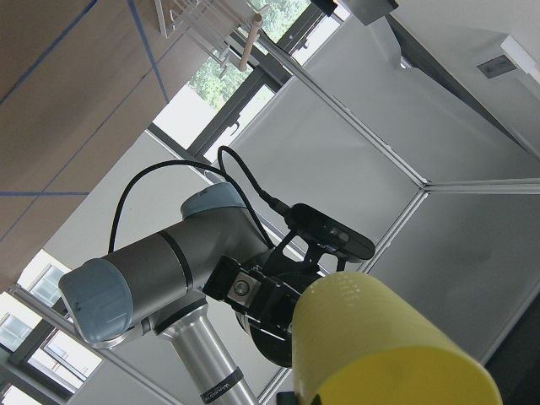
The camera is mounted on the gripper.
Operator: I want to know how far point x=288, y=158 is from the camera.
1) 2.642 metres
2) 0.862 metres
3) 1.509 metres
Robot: 1
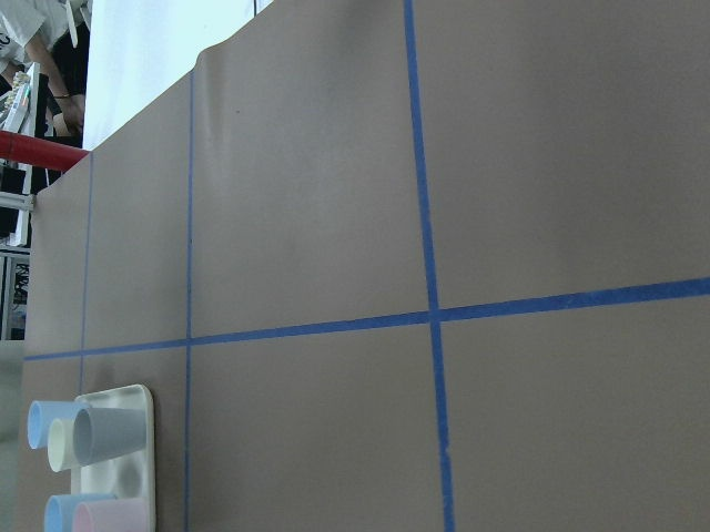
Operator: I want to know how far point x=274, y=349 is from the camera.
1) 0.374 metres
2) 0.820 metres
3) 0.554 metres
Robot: 3
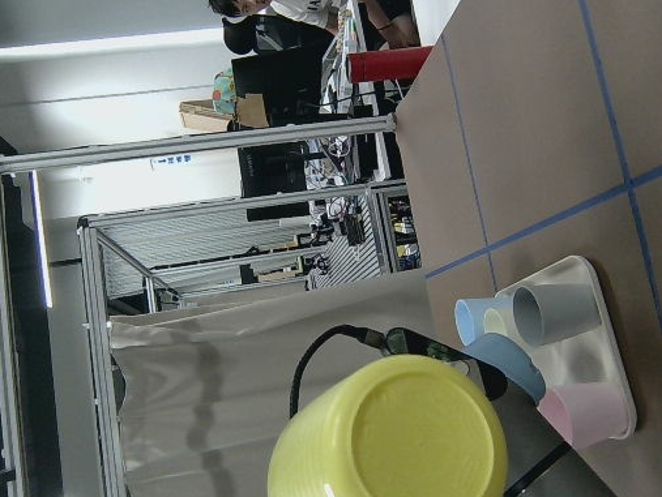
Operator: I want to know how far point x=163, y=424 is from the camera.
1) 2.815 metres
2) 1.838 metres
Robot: 2
